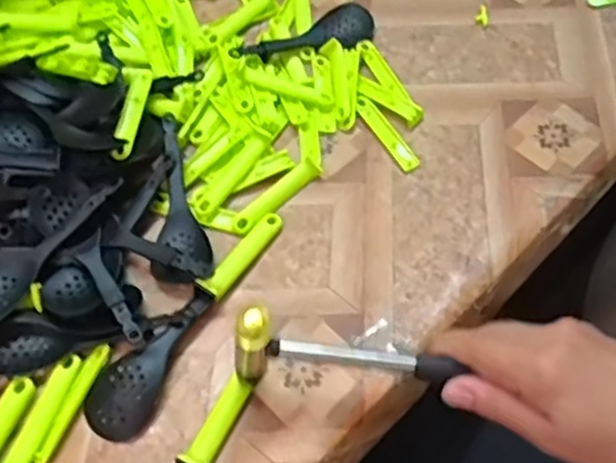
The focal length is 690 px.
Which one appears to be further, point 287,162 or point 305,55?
point 305,55

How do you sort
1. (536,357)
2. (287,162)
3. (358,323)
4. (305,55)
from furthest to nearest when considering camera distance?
(305,55) → (287,162) → (358,323) → (536,357)

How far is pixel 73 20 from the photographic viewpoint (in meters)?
0.535

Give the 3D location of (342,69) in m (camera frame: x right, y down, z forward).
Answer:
(0.027, -0.127, 0.538)

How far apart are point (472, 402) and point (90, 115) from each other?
1.070 feet

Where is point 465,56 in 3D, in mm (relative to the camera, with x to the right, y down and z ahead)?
(129, -143, 561)

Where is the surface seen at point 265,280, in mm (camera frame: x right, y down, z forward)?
(-28, 33, 459)

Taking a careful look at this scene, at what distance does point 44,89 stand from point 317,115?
198 millimetres

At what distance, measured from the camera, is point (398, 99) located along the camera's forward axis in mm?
528

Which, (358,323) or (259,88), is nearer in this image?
(358,323)

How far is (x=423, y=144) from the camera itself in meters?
0.516

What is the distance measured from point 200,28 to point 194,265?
22.8 cm

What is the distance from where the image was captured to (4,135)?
1.522 ft

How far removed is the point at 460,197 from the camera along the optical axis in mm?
494

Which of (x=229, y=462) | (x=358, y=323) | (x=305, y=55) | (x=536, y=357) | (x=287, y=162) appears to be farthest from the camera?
(x=305, y=55)

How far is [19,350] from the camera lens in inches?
16.81

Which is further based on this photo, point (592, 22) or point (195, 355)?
point (592, 22)

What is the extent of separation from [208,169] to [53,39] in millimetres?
165

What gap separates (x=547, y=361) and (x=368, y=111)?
25.0 cm

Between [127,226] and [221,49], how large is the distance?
17.4cm

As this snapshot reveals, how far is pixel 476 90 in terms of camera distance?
1.791 ft

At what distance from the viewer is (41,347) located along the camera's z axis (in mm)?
430

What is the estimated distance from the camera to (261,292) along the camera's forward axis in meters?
0.455
